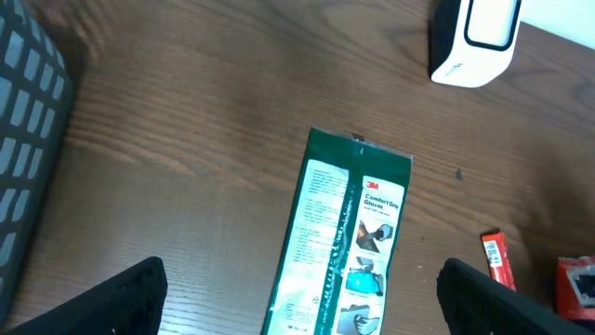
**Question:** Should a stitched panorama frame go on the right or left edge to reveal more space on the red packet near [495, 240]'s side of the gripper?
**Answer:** right

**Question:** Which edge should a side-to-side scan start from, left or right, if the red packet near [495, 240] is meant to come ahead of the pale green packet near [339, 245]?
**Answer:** right

